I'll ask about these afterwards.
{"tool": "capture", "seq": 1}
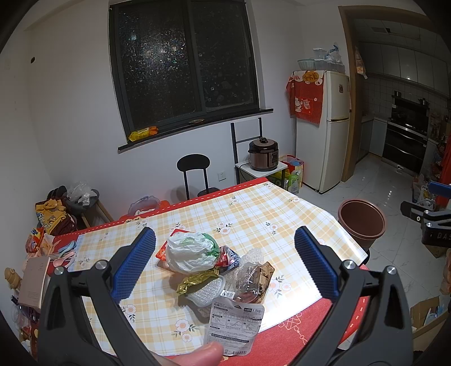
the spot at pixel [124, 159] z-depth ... 4.2 feet
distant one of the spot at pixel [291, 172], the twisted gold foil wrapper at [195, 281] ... the spot at pixel [291, 172]
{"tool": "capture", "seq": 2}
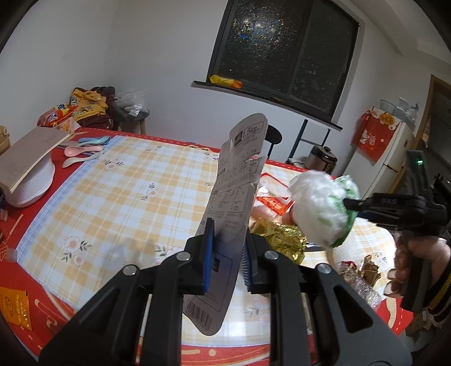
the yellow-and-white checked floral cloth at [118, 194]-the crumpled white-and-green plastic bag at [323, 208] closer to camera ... the crumpled white-and-green plastic bag
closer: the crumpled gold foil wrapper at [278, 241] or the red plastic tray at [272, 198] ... the crumpled gold foil wrapper
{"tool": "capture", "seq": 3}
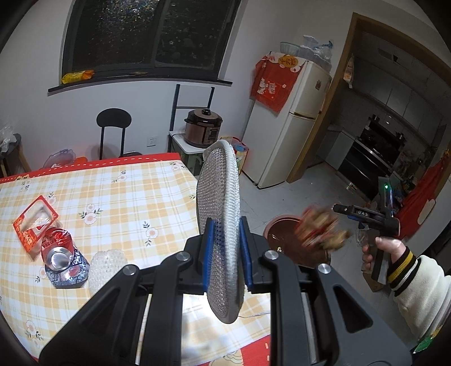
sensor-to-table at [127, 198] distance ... 1.4 feet
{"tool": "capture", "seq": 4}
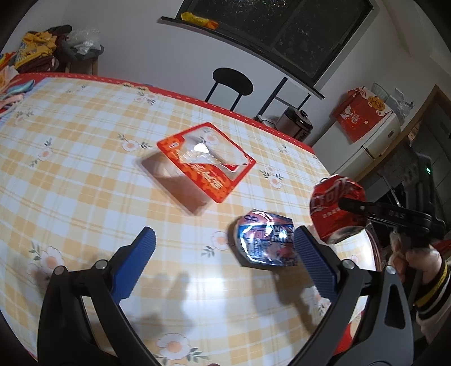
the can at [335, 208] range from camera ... 0.7 feet
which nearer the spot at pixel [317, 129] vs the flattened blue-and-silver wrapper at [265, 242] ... the flattened blue-and-silver wrapper at [265, 242]
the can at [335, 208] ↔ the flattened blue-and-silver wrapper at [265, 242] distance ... 0.4 feet
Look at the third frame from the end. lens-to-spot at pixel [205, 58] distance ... 3.4 feet
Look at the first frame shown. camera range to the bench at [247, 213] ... 2.3 feet
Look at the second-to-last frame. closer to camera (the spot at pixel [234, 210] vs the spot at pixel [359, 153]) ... the spot at pixel [234, 210]
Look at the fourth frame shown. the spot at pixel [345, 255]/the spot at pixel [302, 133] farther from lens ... the spot at pixel [302, 133]
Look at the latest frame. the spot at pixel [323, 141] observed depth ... 5.5 feet
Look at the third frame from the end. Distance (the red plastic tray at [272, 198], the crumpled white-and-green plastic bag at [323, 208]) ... 0.7 feet
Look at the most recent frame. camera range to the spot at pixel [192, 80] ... 3.6 feet
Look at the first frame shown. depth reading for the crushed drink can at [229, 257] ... 1.5 feet
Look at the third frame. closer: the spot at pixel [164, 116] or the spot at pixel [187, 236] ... the spot at pixel [187, 236]
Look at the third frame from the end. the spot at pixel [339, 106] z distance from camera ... 4.9 feet
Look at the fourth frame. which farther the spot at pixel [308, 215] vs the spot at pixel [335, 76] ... the spot at pixel [335, 76]
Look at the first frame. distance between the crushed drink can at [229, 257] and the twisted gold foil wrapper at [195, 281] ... 0.4 feet
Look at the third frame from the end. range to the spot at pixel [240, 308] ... 0.7 feet
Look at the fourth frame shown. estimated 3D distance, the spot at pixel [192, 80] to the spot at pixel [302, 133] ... 3.0 feet
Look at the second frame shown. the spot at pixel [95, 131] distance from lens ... 1.9 feet
